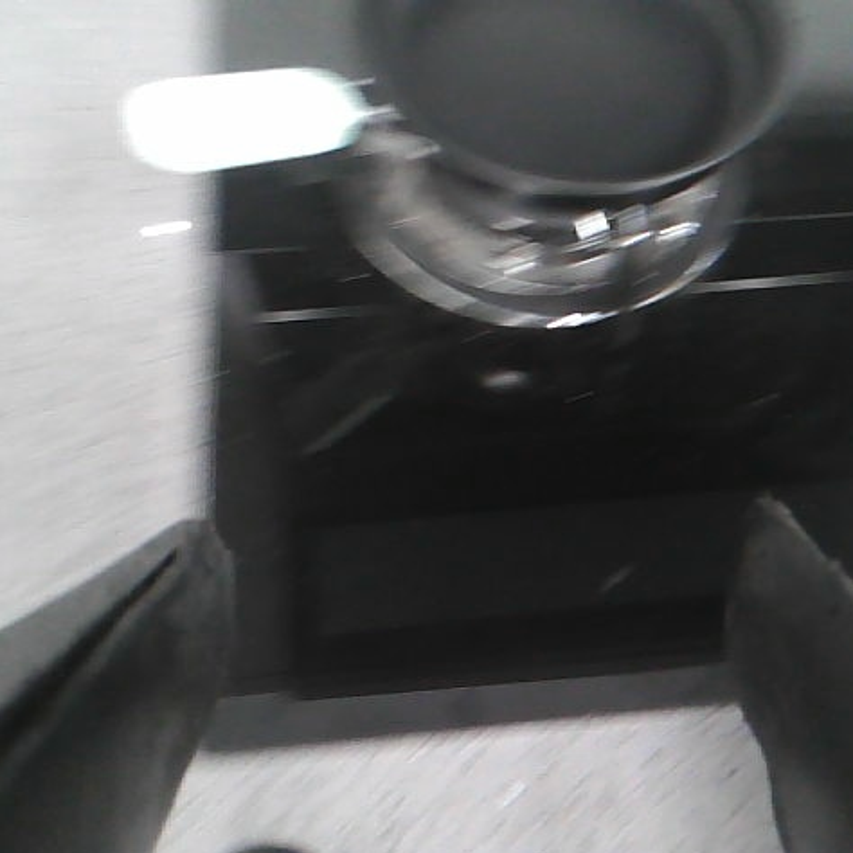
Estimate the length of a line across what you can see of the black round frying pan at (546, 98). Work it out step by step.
Real size ≈ 14.1 cm
Edges: (387, 98), (780, 98)
Size in pixels = 780 − 387 = 393 px
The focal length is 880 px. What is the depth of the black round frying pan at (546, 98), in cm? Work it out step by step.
Depth = focal length × real size ÷ size in pixels = 880 × 14.1 ÷ 393 = 31.6 cm
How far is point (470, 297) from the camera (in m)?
0.37
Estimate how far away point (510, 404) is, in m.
0.35
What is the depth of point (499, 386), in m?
0.36
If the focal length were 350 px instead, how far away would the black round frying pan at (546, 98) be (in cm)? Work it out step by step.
Depth = focal length × real size ÷ size in pixels = 350 × 14.1 ÷ 393 = 12.6 cm
